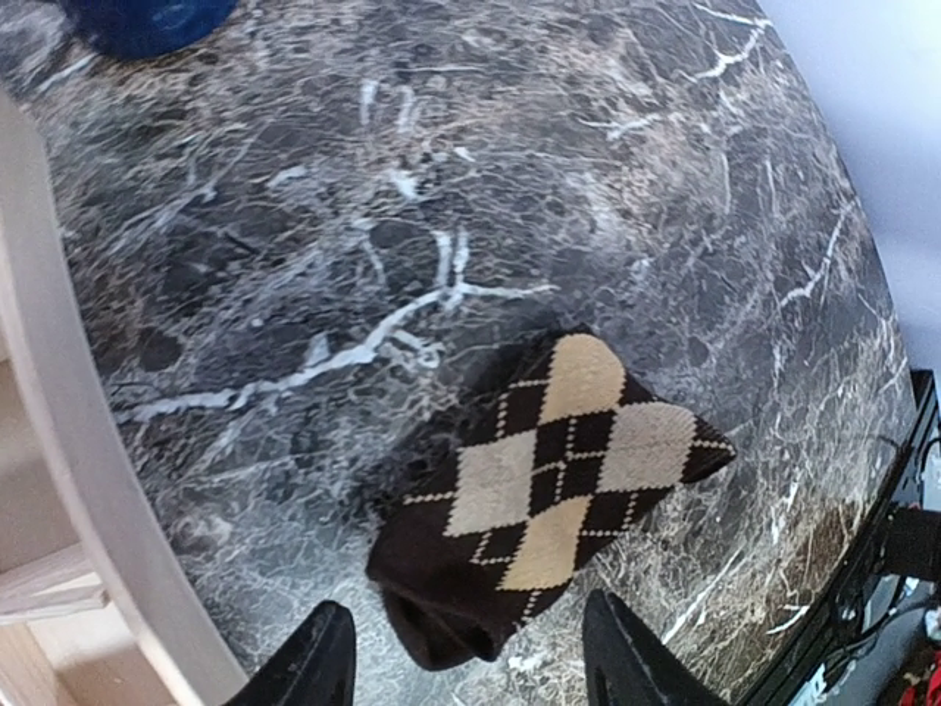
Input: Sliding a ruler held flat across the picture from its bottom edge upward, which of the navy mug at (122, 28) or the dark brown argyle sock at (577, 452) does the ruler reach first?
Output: the dark brown argyle sock
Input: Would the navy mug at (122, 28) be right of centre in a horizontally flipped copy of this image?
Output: yes
